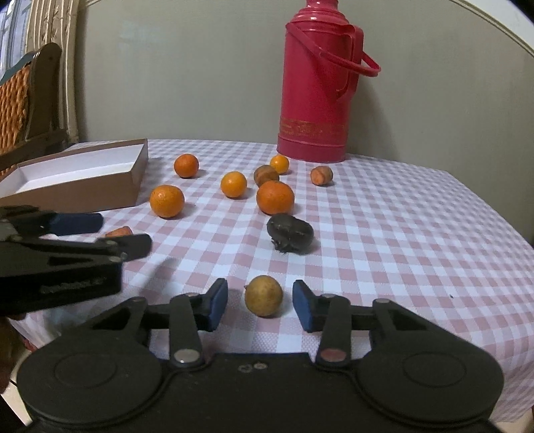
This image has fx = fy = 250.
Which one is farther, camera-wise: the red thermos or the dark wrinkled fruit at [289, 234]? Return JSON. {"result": "red thermos"}
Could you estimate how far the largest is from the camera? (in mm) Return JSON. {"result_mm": 264}
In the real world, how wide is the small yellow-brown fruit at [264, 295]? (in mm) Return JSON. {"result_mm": 24}
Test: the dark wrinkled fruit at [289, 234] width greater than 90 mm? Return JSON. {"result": false}
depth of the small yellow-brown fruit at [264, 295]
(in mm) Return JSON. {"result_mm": 148}
